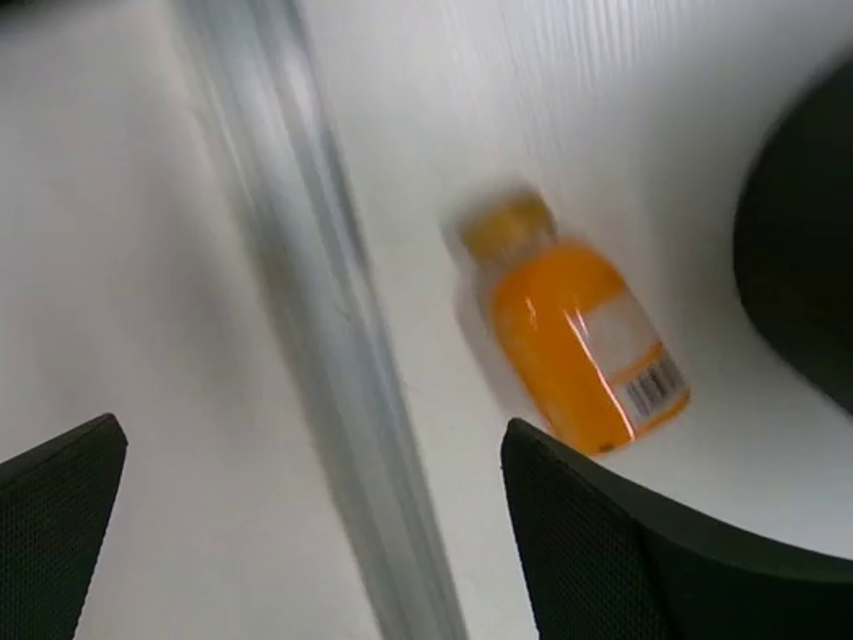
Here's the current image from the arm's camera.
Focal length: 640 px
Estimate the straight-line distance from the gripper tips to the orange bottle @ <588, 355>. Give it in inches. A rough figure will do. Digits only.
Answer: 6
